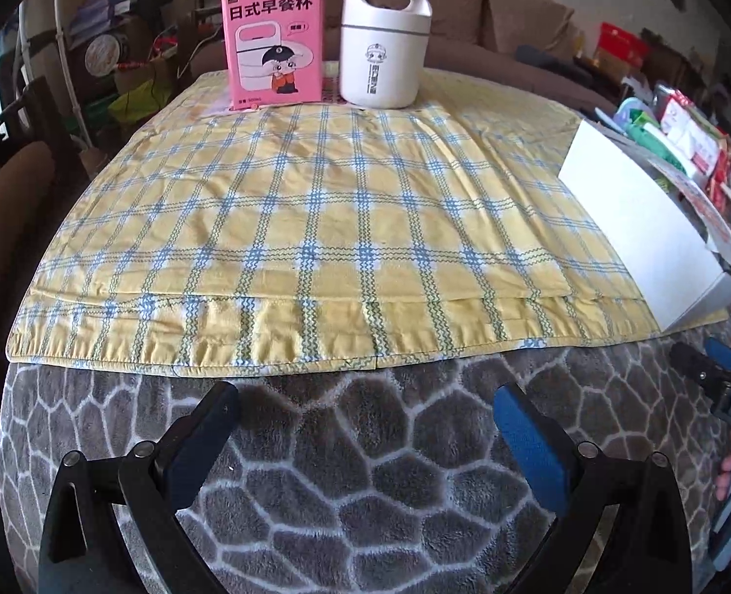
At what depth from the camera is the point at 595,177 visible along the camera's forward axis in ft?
0.64

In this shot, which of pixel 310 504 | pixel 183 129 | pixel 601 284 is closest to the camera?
pixel 310 504

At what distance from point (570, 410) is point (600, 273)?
0.11m

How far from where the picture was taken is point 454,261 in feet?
0.52

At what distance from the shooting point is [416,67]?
233 millimetres

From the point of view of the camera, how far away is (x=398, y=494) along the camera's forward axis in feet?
0.31

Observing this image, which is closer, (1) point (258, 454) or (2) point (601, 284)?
(1) point (258, 454)

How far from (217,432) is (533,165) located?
0.33 meters

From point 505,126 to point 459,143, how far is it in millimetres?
132

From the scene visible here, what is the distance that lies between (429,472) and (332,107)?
0.32 metres

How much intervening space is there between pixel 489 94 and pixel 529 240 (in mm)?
390

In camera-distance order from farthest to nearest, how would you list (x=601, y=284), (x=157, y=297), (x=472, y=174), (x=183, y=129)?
(x=183, y=129) > (x=472, y=174) > (x=601, y=284) > (x=157, y=297)

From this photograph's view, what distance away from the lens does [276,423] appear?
0.351ft

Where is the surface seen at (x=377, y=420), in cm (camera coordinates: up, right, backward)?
(-4.8, 0.5, -11.1)

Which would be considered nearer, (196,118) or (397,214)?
(397,214)

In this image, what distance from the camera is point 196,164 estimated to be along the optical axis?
0.20 metres

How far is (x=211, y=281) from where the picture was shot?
0.14 m

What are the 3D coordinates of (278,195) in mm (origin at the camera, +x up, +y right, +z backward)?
(66, -56, -182)

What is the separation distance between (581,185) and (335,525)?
312mm

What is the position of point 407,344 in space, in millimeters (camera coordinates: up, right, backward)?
(-20, 18, -128)

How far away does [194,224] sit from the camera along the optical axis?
163 mm

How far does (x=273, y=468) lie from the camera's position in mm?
97

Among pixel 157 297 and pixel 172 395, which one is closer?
pixel 172 395
